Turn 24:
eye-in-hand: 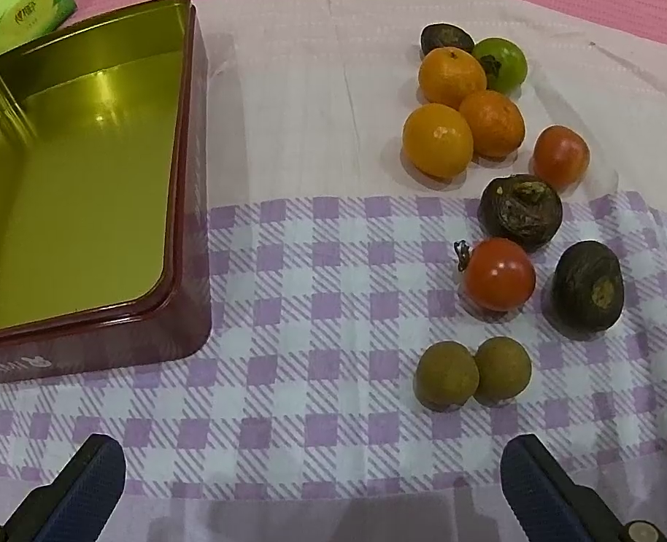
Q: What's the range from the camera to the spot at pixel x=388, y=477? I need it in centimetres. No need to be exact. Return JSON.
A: {"answer_cm": 16}
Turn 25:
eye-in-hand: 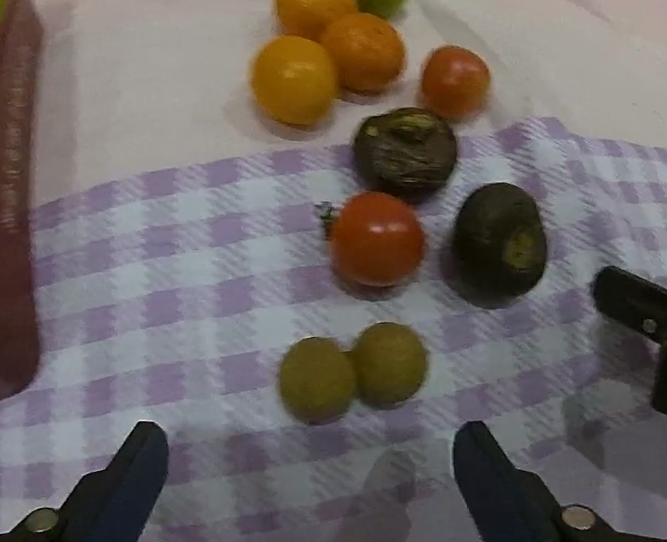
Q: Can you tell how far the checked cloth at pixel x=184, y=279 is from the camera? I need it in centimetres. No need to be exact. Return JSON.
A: {"answer_cm": 15}
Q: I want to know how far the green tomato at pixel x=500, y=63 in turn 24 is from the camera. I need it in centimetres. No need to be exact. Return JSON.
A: {"answer_cm": 25}
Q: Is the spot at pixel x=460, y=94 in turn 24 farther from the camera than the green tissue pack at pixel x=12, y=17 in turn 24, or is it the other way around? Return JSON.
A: {"answer": "green tissue pack at pixel x=12, y=17 in turn 24"}
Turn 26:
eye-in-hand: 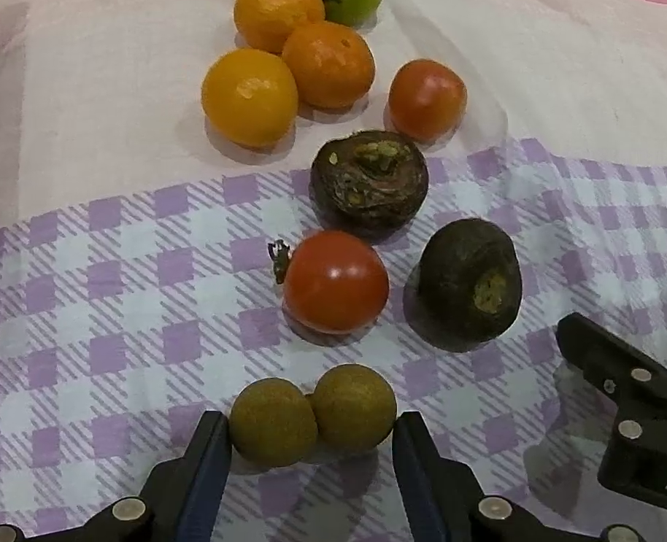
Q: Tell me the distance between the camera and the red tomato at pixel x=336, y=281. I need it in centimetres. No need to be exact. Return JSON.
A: {"answer_cm": 13}
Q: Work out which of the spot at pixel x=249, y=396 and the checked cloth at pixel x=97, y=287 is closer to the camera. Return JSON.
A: {"answer": "spot at pixel x=249, y=396"}
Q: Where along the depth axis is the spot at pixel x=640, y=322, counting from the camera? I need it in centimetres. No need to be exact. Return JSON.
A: {"answer_cm": 17}
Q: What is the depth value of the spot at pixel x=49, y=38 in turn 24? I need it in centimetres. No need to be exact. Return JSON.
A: {"answer_cm": 24}
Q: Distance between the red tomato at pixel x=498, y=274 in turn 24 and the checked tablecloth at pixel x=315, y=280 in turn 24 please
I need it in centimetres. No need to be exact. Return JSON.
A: {"answer_cm": 8}
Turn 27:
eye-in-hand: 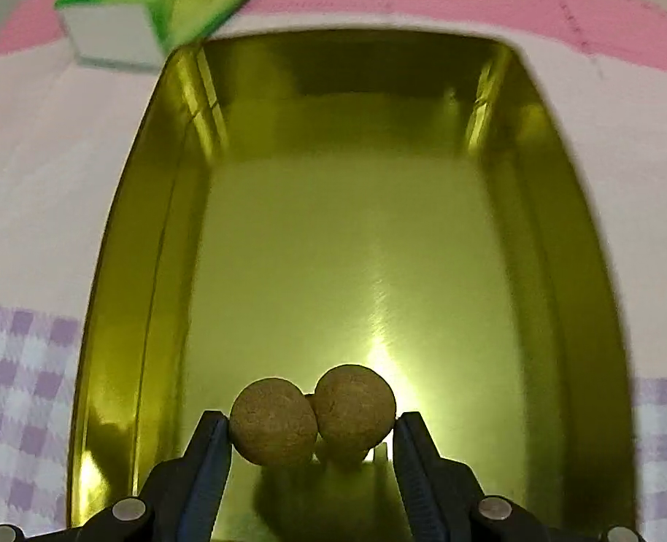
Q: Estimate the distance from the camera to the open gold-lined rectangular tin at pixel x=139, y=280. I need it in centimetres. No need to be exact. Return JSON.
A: {"answer_cm": 17}
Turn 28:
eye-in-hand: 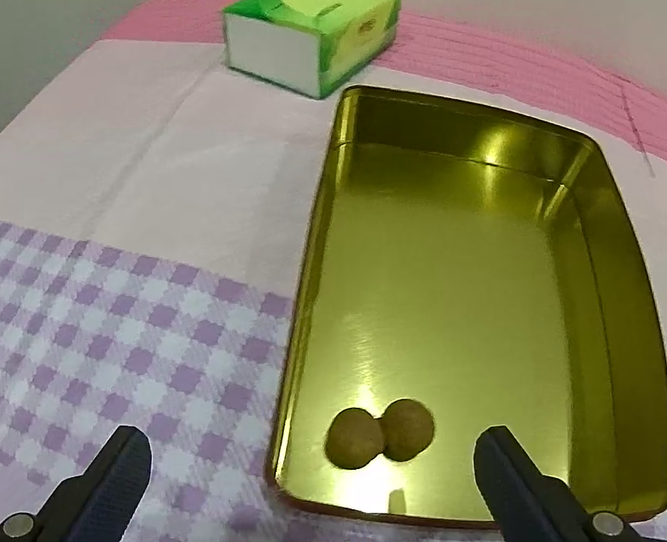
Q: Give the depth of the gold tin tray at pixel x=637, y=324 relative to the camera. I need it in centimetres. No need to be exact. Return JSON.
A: {"answer_cm": 20}
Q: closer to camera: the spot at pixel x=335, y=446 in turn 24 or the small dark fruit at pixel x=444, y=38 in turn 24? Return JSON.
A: {"answer": "spot at pixel x=335, y=446 in turn 24"}
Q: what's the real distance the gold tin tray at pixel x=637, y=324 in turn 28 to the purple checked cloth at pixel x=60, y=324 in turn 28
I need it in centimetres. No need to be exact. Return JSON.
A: {"answer_cm": 31}
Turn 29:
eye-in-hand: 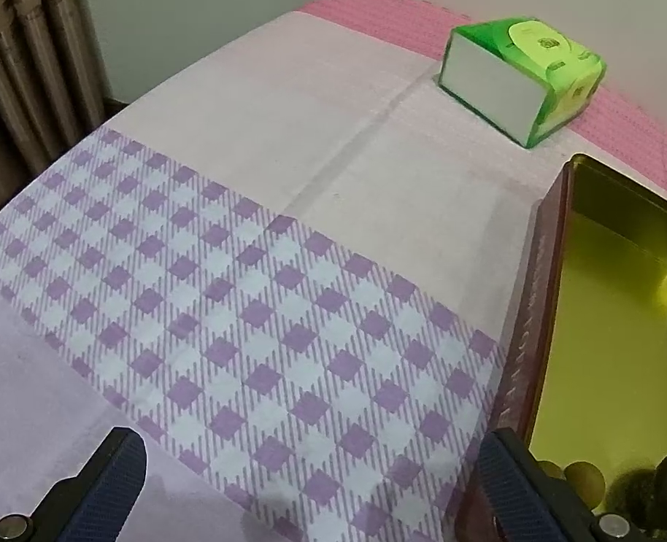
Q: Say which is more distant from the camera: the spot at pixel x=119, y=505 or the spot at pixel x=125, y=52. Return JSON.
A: {"answer": "spot at pixel x=125, y=52"}
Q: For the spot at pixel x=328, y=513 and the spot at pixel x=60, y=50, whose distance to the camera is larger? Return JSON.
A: {"answer": "spot at pixel x=60, y=50"}
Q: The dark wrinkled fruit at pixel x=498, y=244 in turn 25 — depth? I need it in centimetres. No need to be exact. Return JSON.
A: {"answer_cm": 14}
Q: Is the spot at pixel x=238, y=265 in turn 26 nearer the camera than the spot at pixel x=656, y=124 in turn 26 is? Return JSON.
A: {"answer": true}
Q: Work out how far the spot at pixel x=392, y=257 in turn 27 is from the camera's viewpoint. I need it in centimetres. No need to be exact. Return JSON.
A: {"answer_cm": 19}
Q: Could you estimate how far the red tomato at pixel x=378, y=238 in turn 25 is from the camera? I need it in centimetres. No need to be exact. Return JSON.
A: {"answer_cm": 14}
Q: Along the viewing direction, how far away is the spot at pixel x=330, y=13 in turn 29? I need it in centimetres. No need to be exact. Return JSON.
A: {"answer_cm": 43}
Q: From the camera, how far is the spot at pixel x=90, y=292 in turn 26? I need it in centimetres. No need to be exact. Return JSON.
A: {"answer_cm": 14}
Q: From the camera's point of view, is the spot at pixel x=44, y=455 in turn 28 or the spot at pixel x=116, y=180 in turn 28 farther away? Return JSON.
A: {"answer": "spot at pixel x=116, y=180 in turn 28"}
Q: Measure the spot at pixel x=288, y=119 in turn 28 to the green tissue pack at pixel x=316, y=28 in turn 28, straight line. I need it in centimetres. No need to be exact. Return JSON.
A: {"answer_cm": 7}
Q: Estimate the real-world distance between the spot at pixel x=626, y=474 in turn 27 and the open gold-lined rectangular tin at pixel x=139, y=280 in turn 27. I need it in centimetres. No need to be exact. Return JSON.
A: {"answer_cm": 19}
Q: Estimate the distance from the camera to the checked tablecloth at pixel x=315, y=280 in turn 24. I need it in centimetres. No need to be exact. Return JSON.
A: {"answer_cm": 20}
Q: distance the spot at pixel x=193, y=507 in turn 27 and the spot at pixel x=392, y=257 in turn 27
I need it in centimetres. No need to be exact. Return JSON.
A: {"answer_cm": 14}
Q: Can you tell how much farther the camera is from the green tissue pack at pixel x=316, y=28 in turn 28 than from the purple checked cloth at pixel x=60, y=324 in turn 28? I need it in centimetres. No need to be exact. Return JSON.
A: {"answer_cm": 7}
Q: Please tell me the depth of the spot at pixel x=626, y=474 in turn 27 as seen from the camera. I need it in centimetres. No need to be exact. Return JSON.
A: {"answer_cm": 11}
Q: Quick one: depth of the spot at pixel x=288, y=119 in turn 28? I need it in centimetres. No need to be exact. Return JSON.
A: {"answer_cm": 32}
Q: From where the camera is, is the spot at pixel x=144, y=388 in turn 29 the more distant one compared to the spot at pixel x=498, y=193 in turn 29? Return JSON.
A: {"answer": false}
